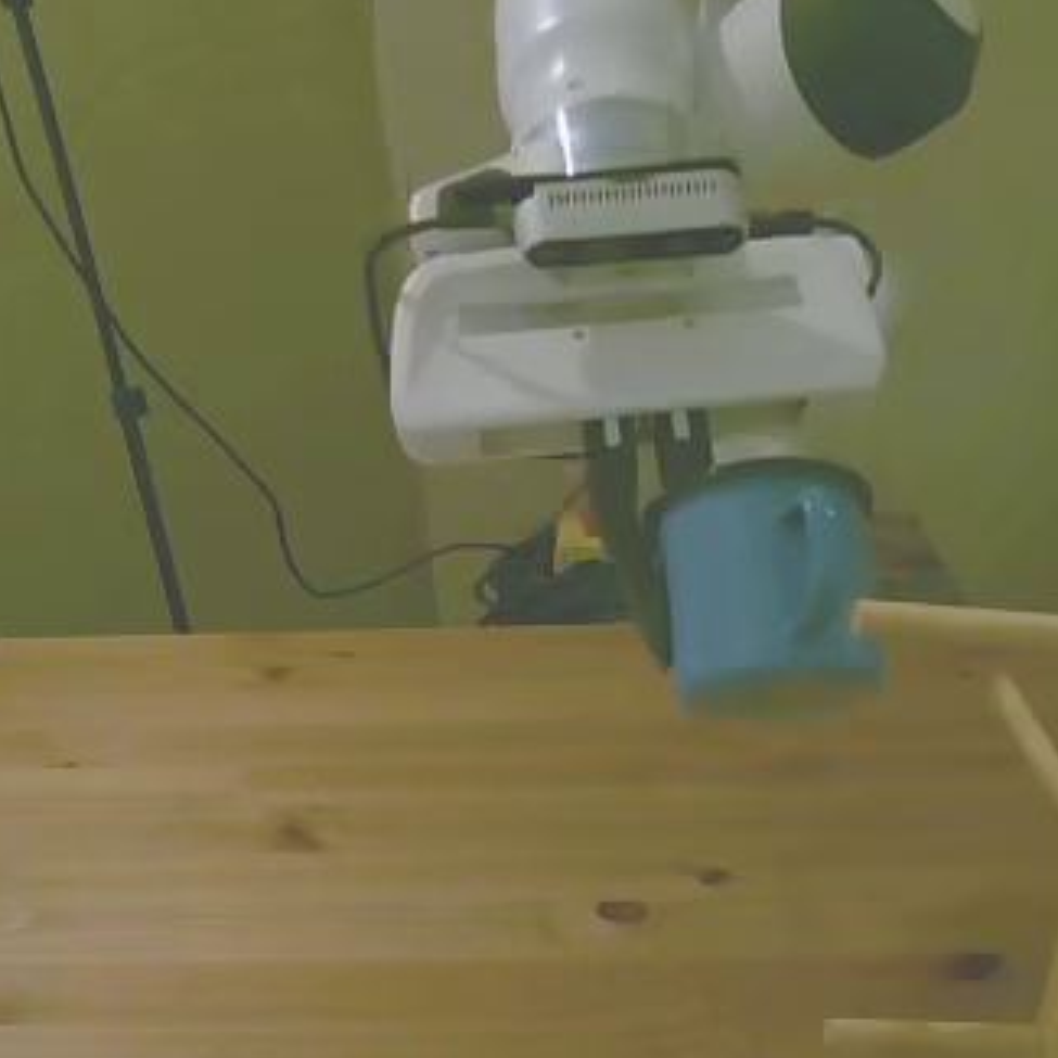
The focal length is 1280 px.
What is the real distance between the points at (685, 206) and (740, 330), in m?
0.056
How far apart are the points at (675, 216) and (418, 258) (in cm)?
10.5
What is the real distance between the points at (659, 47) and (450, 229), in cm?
12.1
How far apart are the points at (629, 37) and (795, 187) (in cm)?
10.3
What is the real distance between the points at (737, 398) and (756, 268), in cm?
5.2
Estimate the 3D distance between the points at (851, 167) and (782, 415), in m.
0.135
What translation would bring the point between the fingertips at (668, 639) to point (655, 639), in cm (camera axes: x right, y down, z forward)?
-0.5, 0.0, -0.1
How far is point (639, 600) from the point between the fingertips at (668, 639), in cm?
2.0
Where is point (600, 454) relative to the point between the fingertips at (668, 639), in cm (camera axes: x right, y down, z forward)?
-2.6, -7.3, 1.2
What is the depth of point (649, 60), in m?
0.526
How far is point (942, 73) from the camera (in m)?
0.532
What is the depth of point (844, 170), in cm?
57.4
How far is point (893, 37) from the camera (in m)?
0.519
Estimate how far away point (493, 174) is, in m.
0.511
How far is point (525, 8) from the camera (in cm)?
53.7
